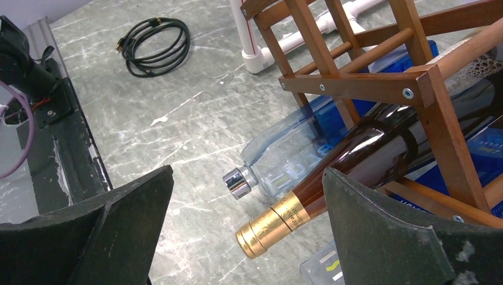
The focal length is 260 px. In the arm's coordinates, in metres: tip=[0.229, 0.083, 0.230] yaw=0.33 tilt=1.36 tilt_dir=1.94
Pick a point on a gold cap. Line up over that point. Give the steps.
Gold cap: pixel (263, 231)
Spot straight below the gripper: (266, 208)
Offset right in the picture ≈ -0.004 m
Offset up in the picture ≈ -0.020 m
Picture right, in the arm's axes = (cos(yaw), sin(yaw)) = (cos(0.33), sin(0.33)) = (0.946, 0.324)
Picture up, in the arm's axes = (-sin(yaw), cos(yaw)) = (-0.324, 0.946)
Move = offset right × picture right + offset up × picture up = -0.004 × (0.946, 0.324) + (-0.020) × (-0.324, 0.946) = (0.003, -0.020) m
New position = tip + move = (0.229, 0.083) + (0.003, -0.020) = (0.232, 0.063) m
Distance to move = √(0.003² + (-0.020)²) = 0.02022 m
Already lined up (within 0.02 m)? 0.02022 ≥ 0.02, so no
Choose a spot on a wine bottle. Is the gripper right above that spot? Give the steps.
Wine bottle: pixel (383, 149)
Spot straight below the gripper: (266, 208)
Offset right in the picture ≈ 0.101 m
Offset up in the picture ≈ 0.041 m
Picture right, in the arm's axes = (cos(yaw), sin(yaw)) = (cos(0.33), sin(0.33)) = (0.946, 0.324)
Picture up, in the arm's axes = (-sin(yaw), cos(yaw)) = (-0.324, 0.946)
Move = offset right × picture right + offset up × picture up = 0.101 × (0.946, 0.324) + 0.041 × (-0.324, 0.946) = (0.082, 0.072) m
New position = tip + move = (0.229, 0.083) + (0.082, 0.072) = (0.311, 0.155) m
Distance to move = √(0.082² + 0.072²) = 0.109 m
Lined up (within 0.02 m)? 0.109 ≥ 0.02, so no
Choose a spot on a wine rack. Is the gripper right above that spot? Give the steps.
Wine rack: pixel (413, 88)
Spot straight below the gripper: (266, 208)
Offset right in the picture ≈ 0.102 m
Offset up in the picture ≈ 0.047 m
Picture right, in the arm's axes = (cos(yaw), sin(yaw)) = (cos(0.33), sin(0.33)) = (0.946, 0.324)
Picture up, in the arm's axes = (-sin(yaw), cos(yaw)) = (-0.324, 0.946)
Move = offset right × picture right + offset up × picture up = 0.102 × (0.946, 0.324) + 0.047 × (-0.324, 0.946) = (0.081, 0.078) m
New position = tip + move = (0.229, 0.083) + (0.081, 0.078) = (0.310, 0.161) m
Distance to move = √(0.081² + 0.078²) = 0.112 m
Lined up (within 0.02 m)? 0.112 ≥ 0.02, so no
